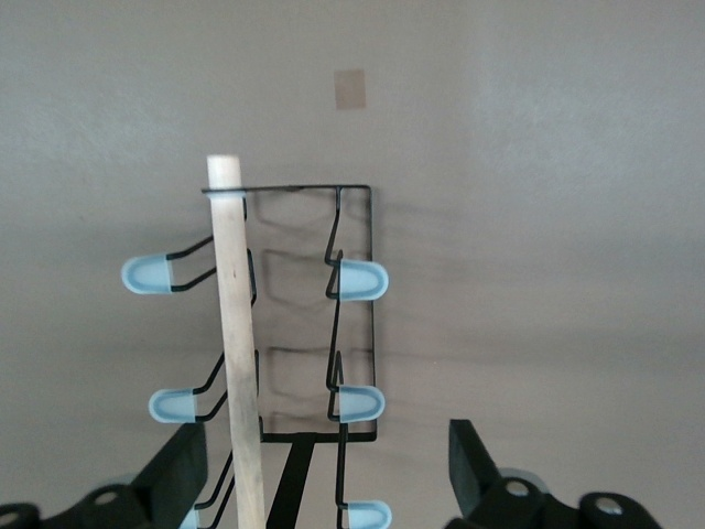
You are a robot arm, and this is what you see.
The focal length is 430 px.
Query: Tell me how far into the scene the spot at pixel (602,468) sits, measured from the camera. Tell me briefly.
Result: Close to 390mm.
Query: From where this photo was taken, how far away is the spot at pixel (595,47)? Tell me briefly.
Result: Estimated at 326mm.
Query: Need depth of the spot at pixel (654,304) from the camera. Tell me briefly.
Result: Roughly 361mm.
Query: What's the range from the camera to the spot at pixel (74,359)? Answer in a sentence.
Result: It's about 386mm away.
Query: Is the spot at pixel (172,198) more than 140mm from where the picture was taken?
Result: Yes
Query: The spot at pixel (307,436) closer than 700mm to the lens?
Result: Yes
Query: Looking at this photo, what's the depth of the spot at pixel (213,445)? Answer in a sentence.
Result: The depth is 395mm.
